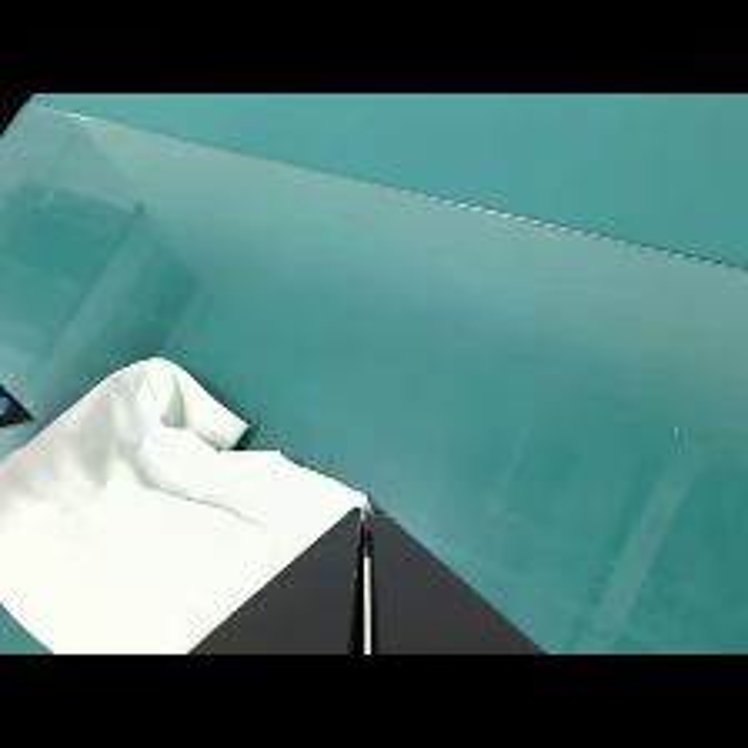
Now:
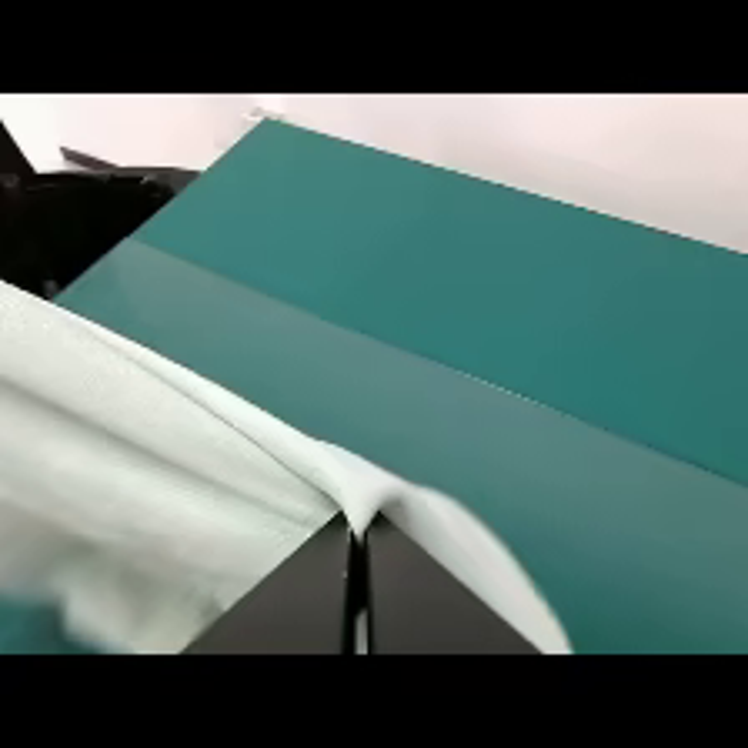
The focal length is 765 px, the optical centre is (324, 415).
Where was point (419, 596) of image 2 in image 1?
on the gripper
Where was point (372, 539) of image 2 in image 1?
on the gripper
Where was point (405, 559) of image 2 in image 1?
on the gripper
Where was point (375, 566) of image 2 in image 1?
on the gripper
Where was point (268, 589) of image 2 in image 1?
on the gripper
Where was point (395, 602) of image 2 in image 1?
on the gripper
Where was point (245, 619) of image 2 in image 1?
on the gripper
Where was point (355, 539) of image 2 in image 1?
on the gripper
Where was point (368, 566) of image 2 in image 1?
on the gripper
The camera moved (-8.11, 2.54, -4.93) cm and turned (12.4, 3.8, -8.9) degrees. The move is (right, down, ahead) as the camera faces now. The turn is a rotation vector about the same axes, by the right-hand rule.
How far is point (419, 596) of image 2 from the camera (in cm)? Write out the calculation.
In image 1: it moves with the camera, so can't triangulate
Depth ~ 12.1 cm
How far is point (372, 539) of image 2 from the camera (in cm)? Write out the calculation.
In image 1: it moves with the camera, so can't triangulate
Depth ~ 14.5 cm
